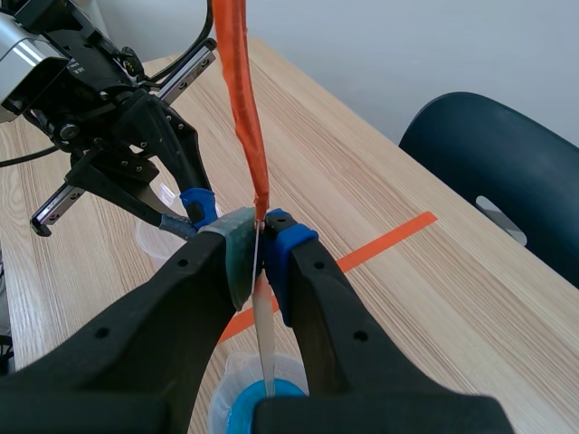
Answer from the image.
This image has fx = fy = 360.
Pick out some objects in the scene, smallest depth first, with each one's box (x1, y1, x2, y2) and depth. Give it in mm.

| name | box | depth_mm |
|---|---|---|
| clear plastic cup | [135, 183, 222, 269] | 404 |
| orange tape strip | [219, 212, 437, 343] | 411 |
| dark blue chair | [400, 92, 579, 288] | 575 |

